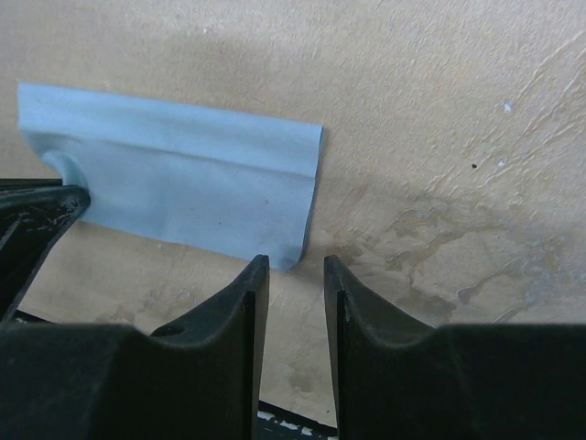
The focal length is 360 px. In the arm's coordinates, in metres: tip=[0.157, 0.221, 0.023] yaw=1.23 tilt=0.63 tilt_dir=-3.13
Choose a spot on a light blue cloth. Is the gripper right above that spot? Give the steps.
Light blue cloth: at (221, 181)
Going straight down, the gripper lands at: (304, 250)
Gap right in the image ~ -0.038 m
Gap up in the image ~ 0.031 m
Image right, in the arm's axes = (cos(yaw), sin(yaw)) = (cos(1.23), sin(1.23)) = (0.334, 0.942)
Image up, in the arm's axes = (-sin(yaw), cos(yaw)) = (-0.942, 0.334)
Move = gap right * image right + gap up * image up = -0.038 * (0.334, 0.942) + 0.031 * (-0.942, 0.334) = (-0.042, -0.025) m
Goal = tip + move = (0.157, 0.221) + (-0.042, -0.025) = (0.115, 0.196) m
Distance to move = sqrt((-0.042)**2 + (-0.025)**2) = 0.049 m
Lined up (within 0.02 m)? 0.049 >= 0.02, so no
